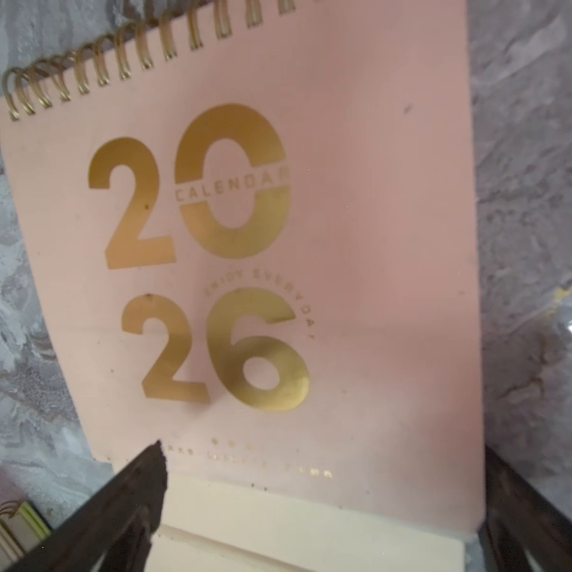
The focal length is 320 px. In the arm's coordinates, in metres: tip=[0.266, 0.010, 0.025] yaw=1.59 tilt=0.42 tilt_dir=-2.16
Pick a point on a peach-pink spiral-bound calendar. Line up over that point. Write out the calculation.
Peach-pink spiral-bound calendar: at (299, 297)
Going straight down, the gripper lands at: (329, 427)
Offset right in the image ≈ -0.010 m
Offset up in the image ≈ 0.042 m
Image right, in the arm's axes = (cos(yaw), sin(yaw)) = (cos(1.59), sin(1.59)) = (-0.019, 1.000)
Image up, in the arm's axes = (-sin(yaw), cos(yaw)) = (-1.000, -0.019)
Move = offset right × image right + offset up × image up = -0.010 × (-0.019, 1.000) + 0.042 × (-1.000, -0.019) = (-0.042, -0.011) m
New position = tip + move = (0.266, 0.010) + (-0.042, -0.011) = (0.224, -0.001) m
Distance to move = √((-0.042)² + (-0.011)²) = 0.043 m
Lined up before the move (within 0.02 m)? 0.043 ≥ 0.02, so no
